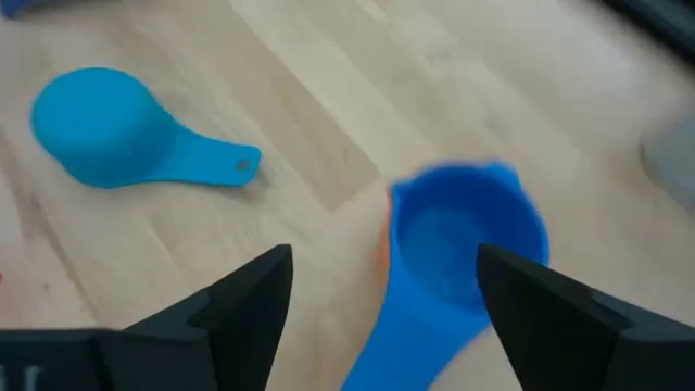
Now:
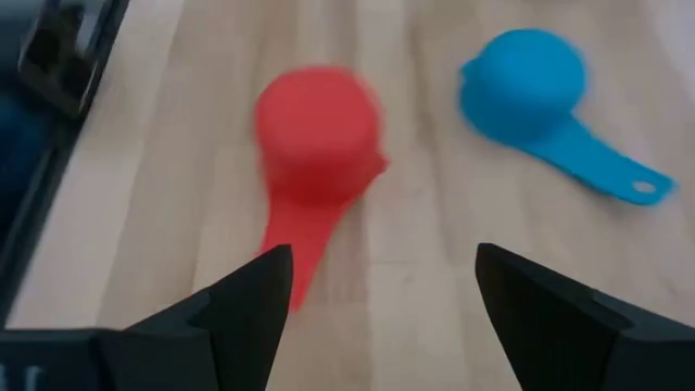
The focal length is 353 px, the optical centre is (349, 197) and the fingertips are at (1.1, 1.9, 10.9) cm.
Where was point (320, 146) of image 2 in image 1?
out of view
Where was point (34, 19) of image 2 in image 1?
out of view
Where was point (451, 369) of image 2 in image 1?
out of view
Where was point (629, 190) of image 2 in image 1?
[235, 174]
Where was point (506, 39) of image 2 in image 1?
[45, 97]
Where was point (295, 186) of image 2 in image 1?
out of view
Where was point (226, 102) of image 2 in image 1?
out of view
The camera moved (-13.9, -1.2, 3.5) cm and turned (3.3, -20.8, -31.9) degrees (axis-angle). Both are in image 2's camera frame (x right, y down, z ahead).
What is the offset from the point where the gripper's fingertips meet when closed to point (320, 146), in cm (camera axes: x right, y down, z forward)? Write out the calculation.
In image 1: out of view, so can't triangulate
Depth by eye ≈ 17.3 cm
Right of the camera = (x − centre x) × depth ÷ focal length = (320 − 349) × 17.3 ÷ 353 = -1.4 cm
Down from the camera = (y − centre y) × depth ÷ focal length = (146 − 197) × 17.3 ÷ 353 = -2.5 cm
Offset = (right, down, depth) − fingertips = (-1.4, -2.5, 17.3) − (1.1, 1.9, 10.9) = (-2.5, -4.4, 6.4) cm
Is that point where the fingertips would close? no
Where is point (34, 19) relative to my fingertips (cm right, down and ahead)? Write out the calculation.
In image 1: out of view, so can't triangulate
Depth by eye ≈ 19.7 cm
Right of the camera ≈ -17.8 cm
Down from the camera ≈ -10.1 cm
Offset = (right, down, depth) − fingertips = (-17.8, -10.1, 19.7) − (1.1, 1.9, 10.9) = (-18.9, -12.0, 8.8) cm
Is that point where the fingertips would close? no
